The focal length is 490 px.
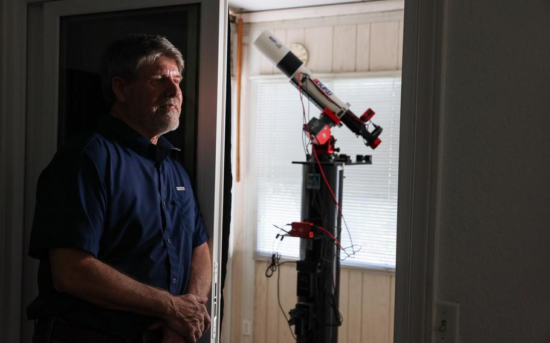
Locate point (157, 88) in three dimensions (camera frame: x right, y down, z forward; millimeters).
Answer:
(-377, -267, 1576)

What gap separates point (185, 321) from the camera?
59.2 inches

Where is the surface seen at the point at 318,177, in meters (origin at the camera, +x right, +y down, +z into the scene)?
(0.22, 0.03, 2.46)

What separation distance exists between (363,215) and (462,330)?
212cm

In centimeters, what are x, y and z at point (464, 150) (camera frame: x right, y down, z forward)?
(46, -5, 120)

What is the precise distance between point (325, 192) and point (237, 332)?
1.74m

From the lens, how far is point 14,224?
1.84 meters

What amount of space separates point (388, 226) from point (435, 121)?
2.15 m

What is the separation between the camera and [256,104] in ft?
11.7

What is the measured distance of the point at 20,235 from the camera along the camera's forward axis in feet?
6.04

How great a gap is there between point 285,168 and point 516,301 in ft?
7.98

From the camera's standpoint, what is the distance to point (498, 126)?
45.9 inches

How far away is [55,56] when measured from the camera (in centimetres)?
179

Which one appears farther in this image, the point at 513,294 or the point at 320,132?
the point at 320,132

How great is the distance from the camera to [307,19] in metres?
3.42

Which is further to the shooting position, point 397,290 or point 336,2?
point 336,2

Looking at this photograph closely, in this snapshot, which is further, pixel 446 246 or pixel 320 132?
pixel 320 132

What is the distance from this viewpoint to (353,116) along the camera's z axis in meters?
2.64

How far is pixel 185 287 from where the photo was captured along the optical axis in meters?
1.59

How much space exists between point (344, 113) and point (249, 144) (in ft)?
3.85

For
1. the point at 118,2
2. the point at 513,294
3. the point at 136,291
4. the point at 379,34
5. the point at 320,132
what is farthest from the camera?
the point at 379,34

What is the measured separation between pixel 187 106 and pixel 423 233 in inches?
33.7

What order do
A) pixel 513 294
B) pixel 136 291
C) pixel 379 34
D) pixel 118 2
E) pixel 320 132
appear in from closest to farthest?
pixel 513 294, pixel 136 291, pixel 118 2, pixel 320 132, pixel 379 34
